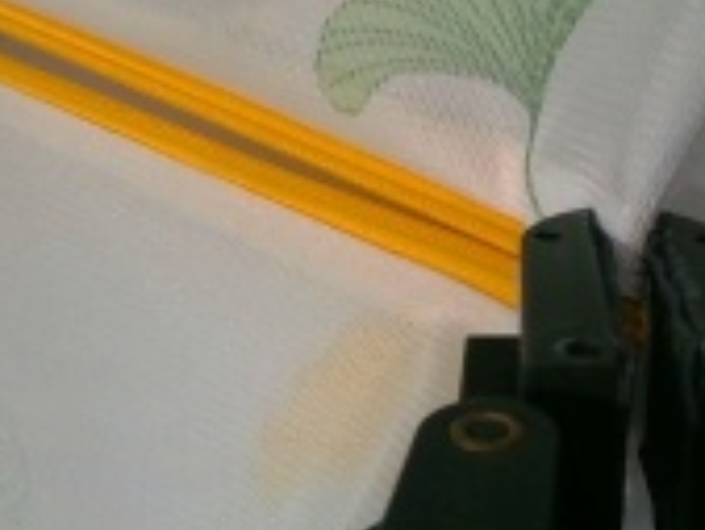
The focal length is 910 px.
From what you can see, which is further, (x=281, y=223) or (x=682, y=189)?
(x=281, y=223)

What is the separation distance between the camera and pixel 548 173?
97mm

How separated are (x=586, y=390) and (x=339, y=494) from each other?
1.74 inches

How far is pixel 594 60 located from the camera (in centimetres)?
9.8

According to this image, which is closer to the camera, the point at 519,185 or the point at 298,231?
the point at 519,185

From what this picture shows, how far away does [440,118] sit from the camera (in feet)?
0.366

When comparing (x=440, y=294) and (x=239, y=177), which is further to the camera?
(x=239, y=177)

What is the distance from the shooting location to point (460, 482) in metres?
0.061

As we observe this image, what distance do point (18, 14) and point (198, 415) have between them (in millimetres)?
100

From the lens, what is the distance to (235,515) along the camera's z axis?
0.115 meters

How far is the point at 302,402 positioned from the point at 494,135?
0.039m

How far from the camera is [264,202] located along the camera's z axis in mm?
130

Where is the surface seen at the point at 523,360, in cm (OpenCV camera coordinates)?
(1.4, 0.8, 7.2)

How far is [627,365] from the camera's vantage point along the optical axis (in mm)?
73

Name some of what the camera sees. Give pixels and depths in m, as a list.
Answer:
- zipper (210,143): 0.146 m

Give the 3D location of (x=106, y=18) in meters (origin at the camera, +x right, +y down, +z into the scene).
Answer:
(-0.043, -0.044, 0.171)

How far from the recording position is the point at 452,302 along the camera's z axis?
0.103 meters

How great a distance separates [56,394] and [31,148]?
0.165 ft
